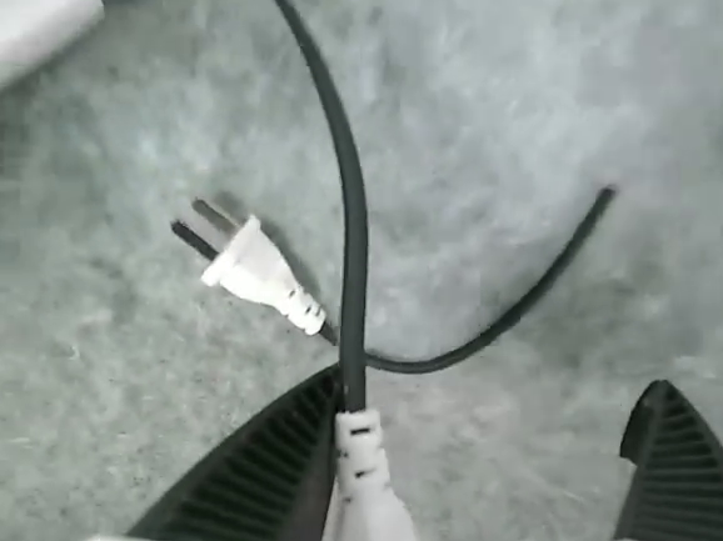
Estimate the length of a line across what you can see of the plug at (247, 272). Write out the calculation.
Actual span: about 1.9 cm
Opposite edges: (226, 288), (278, 250)
Span in pixels = sqrt((278 - 226)^2 + (288 - 250)^2) = 64 px
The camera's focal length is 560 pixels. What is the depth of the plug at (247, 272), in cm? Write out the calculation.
Depth = focal length * actual span / span in pixels = 560 * 1.9 / 64 = 16.6 cm
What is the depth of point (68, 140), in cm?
16.4
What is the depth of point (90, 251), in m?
0.173
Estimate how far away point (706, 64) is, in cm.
17.7
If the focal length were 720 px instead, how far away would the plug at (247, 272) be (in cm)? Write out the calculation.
Depth = focal length * actual span / span in pixels = 720 * 1.9 / 64 = 21.4 cm
